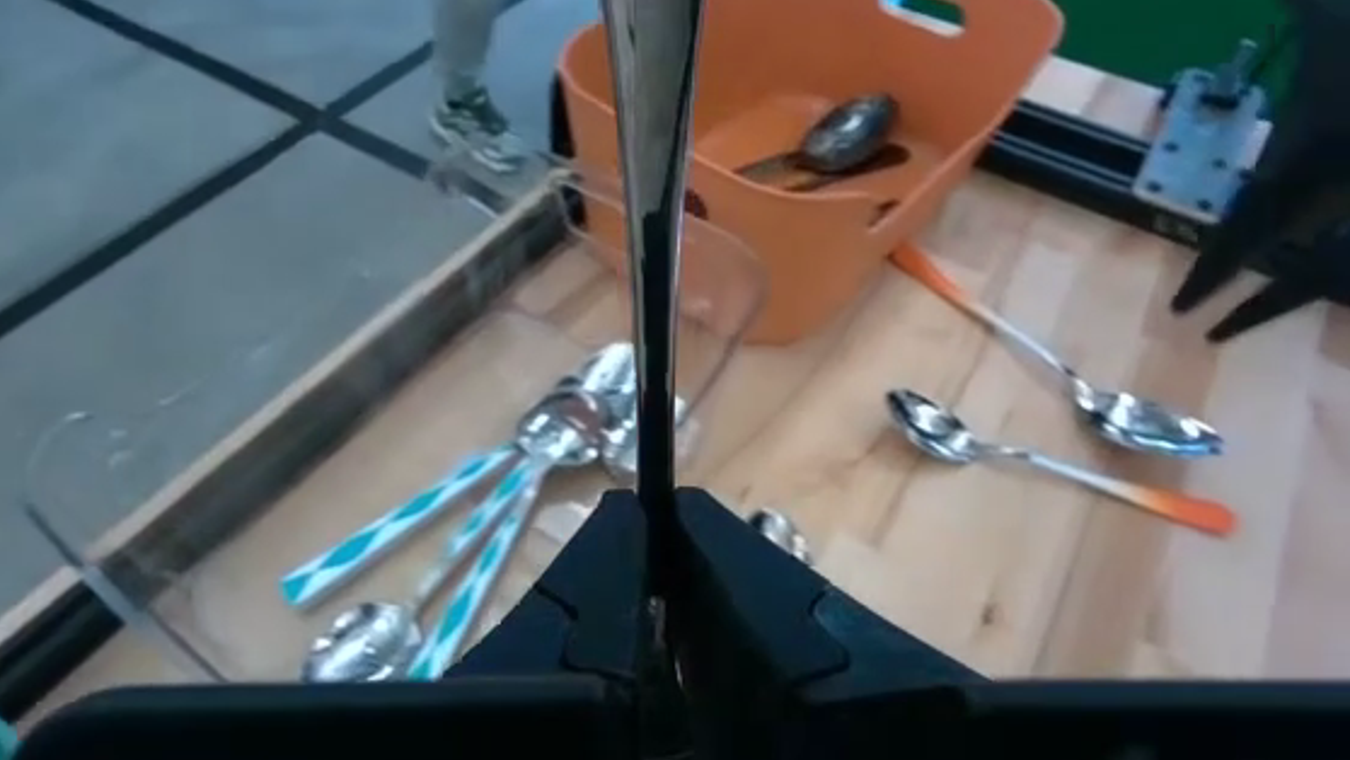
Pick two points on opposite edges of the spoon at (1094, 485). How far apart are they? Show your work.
Actual size ~ 16.5 cm
Edges: (890, 412), (1227, 534)
Size in the image = sqrt((1227 - 890)**2 + (534 - 412)**2) = 358 px
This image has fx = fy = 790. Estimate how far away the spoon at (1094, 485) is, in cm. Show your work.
Depth = focal length * actual size / size in the image = 790 * 16.5 / 358 = 36.4 cm
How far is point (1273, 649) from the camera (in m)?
0.33
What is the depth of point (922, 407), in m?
0.39
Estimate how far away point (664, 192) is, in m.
0.10
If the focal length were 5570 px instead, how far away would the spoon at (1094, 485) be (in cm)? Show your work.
Depth = focal length * actual size / size in the image = 5570 * 16.5 / 358 = 256.7 cm
